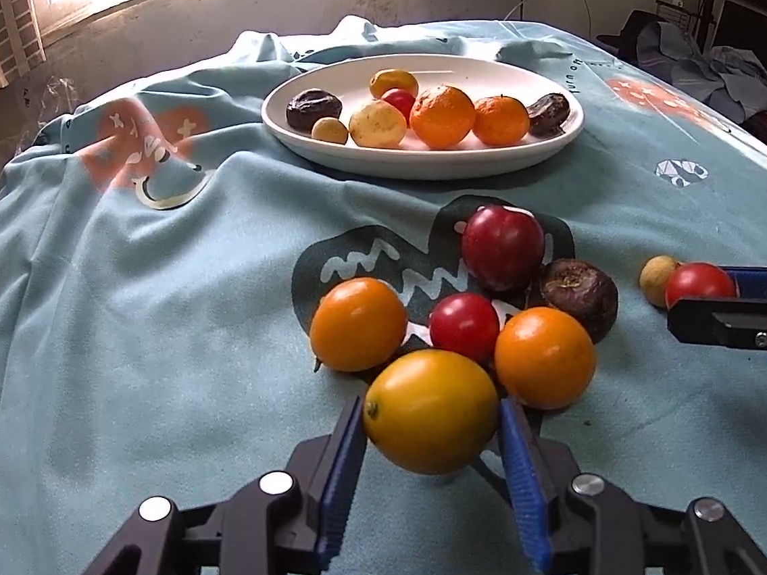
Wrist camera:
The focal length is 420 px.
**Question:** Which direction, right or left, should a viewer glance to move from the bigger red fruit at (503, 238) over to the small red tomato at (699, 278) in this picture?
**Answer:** Right

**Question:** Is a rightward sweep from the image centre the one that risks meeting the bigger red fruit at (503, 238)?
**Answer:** Yes

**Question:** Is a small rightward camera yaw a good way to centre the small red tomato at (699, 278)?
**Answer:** Yes

